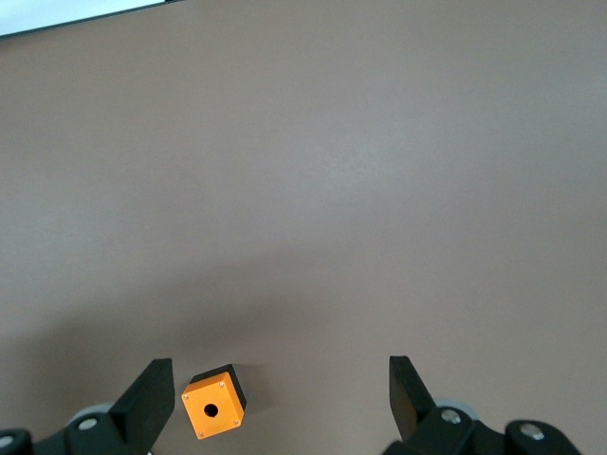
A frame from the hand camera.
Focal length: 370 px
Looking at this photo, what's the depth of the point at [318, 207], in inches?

That's 23.4 in.

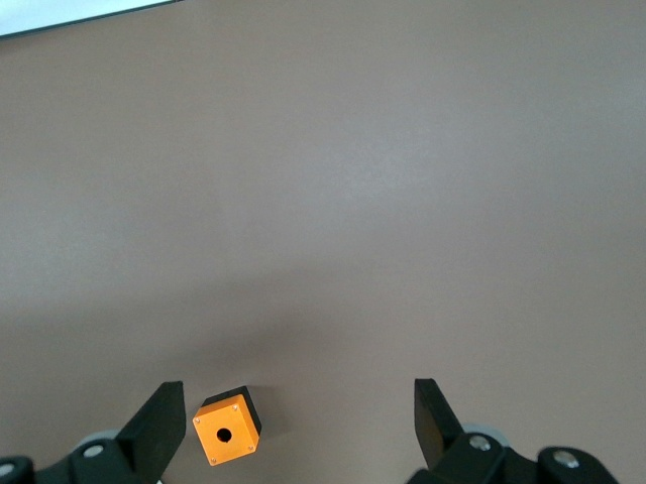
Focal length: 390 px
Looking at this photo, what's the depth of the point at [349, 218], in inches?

That's 23.4 in.

